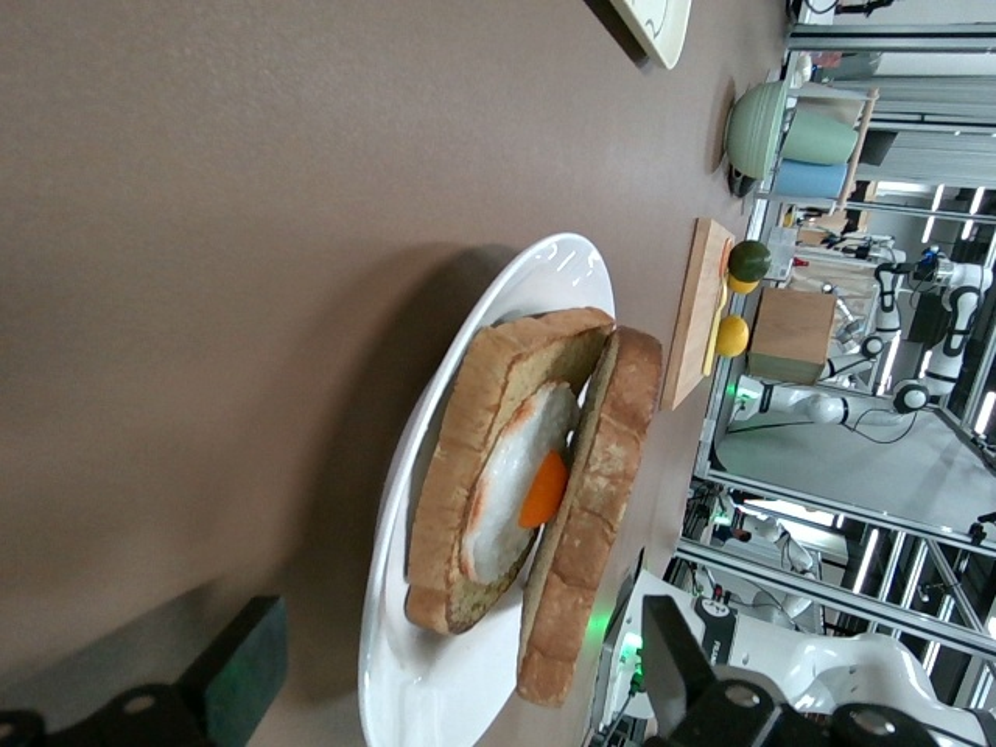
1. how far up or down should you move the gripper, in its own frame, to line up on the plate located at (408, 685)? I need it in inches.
down 2.2
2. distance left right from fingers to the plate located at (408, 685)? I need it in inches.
left 1.0
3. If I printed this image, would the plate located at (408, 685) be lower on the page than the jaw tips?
yes
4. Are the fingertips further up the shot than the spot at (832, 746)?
yes
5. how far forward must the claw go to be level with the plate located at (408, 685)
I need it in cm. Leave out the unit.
5.4
